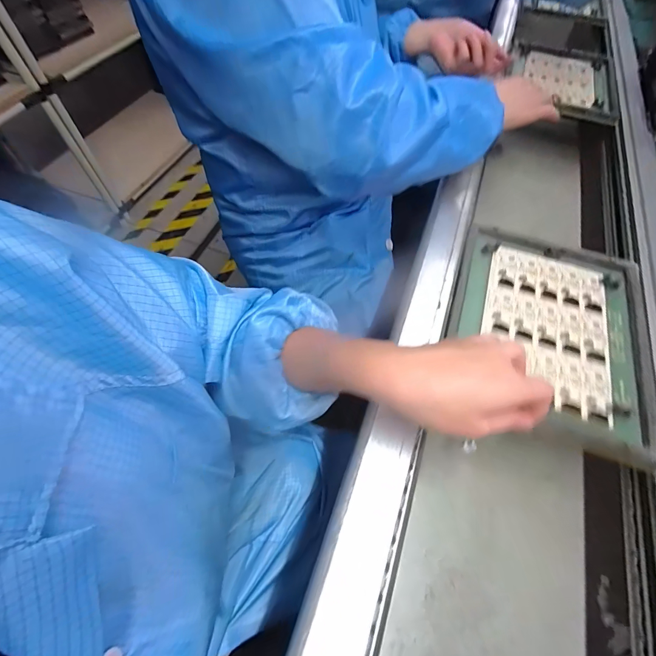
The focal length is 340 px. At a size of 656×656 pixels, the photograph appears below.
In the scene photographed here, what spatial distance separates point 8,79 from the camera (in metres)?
0.951

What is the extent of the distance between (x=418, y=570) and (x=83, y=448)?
1.074ft

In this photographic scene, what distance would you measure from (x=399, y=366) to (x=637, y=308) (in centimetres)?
32.8

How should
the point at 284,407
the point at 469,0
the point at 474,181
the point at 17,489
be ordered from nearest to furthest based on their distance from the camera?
the point at 17,489 → the point at 284,407 → the point at 474,181 → the point at 469,0

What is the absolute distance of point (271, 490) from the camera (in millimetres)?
449

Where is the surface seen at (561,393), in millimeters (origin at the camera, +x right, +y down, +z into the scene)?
(226, 62, 329)

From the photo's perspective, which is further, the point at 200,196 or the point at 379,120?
the point at 200,196

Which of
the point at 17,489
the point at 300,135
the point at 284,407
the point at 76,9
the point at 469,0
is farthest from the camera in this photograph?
the point at 76,9

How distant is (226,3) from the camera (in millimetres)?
292

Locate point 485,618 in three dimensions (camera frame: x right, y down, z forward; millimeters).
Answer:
(151, 277, 333)

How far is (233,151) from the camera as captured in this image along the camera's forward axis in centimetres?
48.6

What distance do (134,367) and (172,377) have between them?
0.027 meters

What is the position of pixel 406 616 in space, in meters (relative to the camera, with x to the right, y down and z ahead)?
(0.075, 0.273, 0.332)

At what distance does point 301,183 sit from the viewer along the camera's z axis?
1.703ft

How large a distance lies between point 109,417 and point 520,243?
0.461 m

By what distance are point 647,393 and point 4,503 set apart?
480 mm

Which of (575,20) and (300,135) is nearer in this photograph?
(300,135)

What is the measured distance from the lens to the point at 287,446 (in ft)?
1.628

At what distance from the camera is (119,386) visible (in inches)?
8.59

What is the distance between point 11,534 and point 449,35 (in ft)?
2.442

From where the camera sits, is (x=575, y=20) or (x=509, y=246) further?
(x=575, y=20)

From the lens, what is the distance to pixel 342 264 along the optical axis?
58.0cm

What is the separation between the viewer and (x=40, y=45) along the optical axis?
1.062 meters
